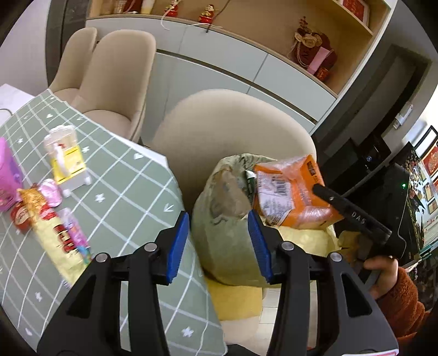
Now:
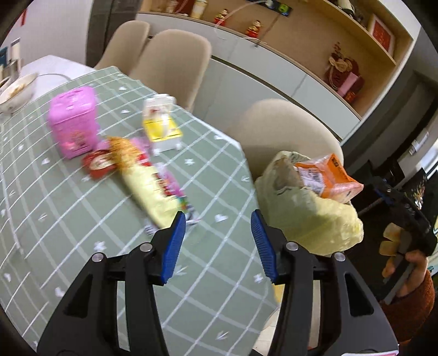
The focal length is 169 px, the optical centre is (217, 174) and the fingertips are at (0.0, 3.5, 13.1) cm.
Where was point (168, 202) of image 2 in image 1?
[70, 259]
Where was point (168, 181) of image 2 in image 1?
[74, 230]
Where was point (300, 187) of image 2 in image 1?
[239, 217]
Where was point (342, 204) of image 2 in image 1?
[307, 233]
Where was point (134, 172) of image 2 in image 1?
[38, 227]
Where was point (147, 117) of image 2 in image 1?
[53, 154]
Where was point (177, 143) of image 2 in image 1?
[86, 177]
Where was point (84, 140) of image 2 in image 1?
[8, 193]
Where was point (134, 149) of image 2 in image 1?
[37, 202]
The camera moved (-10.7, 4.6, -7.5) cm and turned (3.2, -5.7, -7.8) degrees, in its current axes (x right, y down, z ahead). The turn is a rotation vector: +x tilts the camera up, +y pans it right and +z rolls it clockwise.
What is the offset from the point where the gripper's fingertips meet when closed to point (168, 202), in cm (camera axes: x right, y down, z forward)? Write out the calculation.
Same point in image 1: (70, 259)
Lens distortion: too large to triangulate
Depth ≈ 20.3 cm
Right of the camera ≈ -6.2 cm
Down from the camera ≈ 3.5 cm
Offset = (right, down, depth) - fingertips = (-6.2, 3.5, 20.3) - (0.0, 3.5, 13.1) = (-6.2, 0.0, 7.2) cm
Would the fingertips close on that exact spot? no
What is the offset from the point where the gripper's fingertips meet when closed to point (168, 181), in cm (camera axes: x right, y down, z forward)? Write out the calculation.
Same point in image 1: (74, 230)
Lens distortion: too large to triangulate
Depth ≈ 22.9 cm
Right of the camera ≈ -6.8 cm
Down from the camera ≈ 0.9 cm
Offset = (right, down, depth) - fingertips = (-6.8, 0.9, 22.9) - (0.0, 3.5, 13.1) = (-6.8, -2.6, 9.8) cm
Would the fingertips close on that exact spot? no
